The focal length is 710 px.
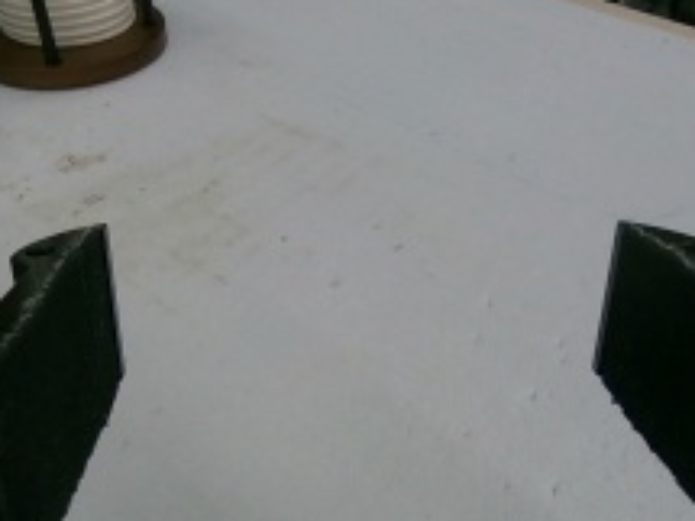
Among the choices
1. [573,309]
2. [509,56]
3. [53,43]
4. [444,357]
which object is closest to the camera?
[444,357]

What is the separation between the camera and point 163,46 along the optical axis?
15.50 inches

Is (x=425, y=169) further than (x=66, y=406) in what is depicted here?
Yes

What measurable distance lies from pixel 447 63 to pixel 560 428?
24.5cm

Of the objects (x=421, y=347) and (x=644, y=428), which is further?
(x=421, y=347)

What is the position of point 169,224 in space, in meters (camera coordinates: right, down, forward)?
(-0.071, -0.014, 0.279)

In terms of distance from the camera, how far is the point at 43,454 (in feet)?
0.269

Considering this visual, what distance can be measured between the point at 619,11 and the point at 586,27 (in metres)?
0.039

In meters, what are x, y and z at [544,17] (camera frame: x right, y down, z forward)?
(0.121, -0.149, 0.452)

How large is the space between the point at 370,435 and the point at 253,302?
0.067 m

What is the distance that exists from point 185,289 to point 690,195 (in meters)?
0.219

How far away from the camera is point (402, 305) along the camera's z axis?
25.2 cm

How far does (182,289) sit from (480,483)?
12.2 centimetres

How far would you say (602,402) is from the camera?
0.225 metres

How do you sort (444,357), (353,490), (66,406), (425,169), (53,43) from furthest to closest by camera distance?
(53,43) > (425,169) > (444,357) > (353,490) > (66,406)

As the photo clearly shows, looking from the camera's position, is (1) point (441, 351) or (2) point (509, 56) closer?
(1) point (441, 351)

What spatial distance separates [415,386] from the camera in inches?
8.82

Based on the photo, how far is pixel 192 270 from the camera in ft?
0.849

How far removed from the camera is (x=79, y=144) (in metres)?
0.320

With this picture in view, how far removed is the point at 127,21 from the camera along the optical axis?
384 mm

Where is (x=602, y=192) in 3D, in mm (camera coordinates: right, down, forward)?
(110, -29, 313)

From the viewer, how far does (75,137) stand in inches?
12.71

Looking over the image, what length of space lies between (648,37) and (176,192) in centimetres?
30.7
